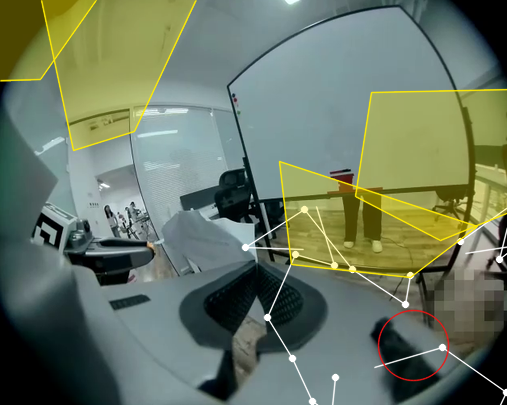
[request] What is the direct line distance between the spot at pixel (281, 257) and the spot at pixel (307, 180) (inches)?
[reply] 42.1
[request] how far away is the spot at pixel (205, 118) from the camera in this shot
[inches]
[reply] 68.6
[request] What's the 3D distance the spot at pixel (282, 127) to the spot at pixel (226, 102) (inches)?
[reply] 91.7
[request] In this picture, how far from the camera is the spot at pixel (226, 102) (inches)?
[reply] 80.2
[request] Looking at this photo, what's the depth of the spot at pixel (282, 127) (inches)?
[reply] 22.2
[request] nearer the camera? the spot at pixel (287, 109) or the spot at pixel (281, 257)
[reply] spot at pixel (287, 109)
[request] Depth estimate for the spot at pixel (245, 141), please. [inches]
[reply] 29.8
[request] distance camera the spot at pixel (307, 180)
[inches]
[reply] 22.8
